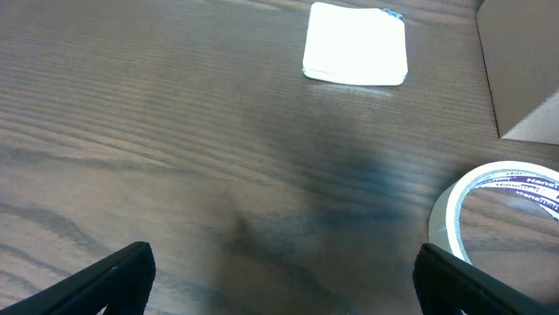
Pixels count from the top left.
**Suppose the image is mirrored across its horizontal midline. Is the box at <517, 22> then left or right of centre?**
right

**To get the box at <517, 22> out of the picture by the shortest sideways route, do I slide it left or right?**
right

